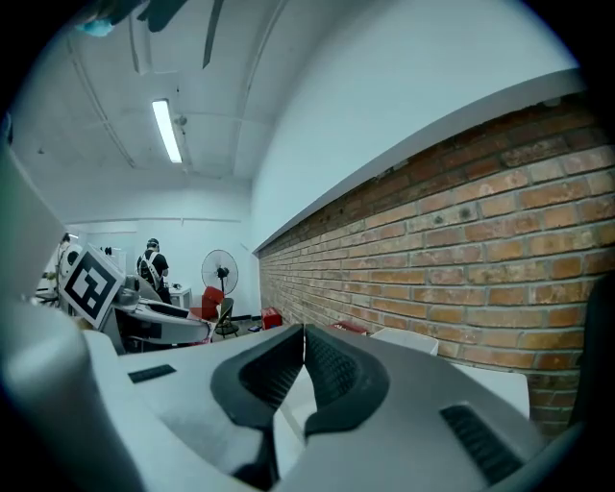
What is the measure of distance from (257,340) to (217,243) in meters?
3.093

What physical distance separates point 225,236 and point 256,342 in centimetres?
310.1

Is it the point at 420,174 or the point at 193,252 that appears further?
the point at 193,252

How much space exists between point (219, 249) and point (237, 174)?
168.8 cm

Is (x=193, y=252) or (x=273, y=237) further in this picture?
(x=193, y=252)

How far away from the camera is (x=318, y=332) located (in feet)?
0.308

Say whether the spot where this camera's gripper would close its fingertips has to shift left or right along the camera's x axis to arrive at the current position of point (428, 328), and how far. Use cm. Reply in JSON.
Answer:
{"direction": "right", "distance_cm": 40.0}

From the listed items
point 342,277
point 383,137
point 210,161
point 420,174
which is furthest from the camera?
point 210,161

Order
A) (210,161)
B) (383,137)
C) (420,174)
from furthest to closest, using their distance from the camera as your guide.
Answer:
(210,161) → (420,174) → (383,137)

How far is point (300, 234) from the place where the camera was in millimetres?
1187

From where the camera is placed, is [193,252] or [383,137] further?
[193,252]

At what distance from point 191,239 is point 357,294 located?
3.106 metres

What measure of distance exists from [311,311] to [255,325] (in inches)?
74.83

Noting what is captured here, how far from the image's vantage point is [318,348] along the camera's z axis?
0.287ft

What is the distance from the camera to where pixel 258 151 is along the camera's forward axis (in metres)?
2.254

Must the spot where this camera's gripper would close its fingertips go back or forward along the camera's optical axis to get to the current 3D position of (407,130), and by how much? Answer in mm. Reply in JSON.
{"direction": "forward", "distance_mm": 178}

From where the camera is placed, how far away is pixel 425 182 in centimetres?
37.5

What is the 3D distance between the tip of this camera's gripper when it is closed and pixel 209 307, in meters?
0.162

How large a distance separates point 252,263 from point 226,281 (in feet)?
2.072

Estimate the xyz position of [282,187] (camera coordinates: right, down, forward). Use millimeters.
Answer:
(-202, -519, 1157)

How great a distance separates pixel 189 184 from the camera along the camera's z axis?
8.191 feet

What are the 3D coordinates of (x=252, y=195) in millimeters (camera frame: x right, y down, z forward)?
(-1192, -1175, 2943)

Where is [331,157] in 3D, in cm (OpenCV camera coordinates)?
(11.0, -42.2, 59.2)

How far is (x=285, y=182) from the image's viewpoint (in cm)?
110.7

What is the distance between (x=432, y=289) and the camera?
1.181 feet

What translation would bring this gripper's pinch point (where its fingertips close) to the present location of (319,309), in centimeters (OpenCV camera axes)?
(9.0, 34.7, 80.9)

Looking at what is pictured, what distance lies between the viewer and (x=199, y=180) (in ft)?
8.521
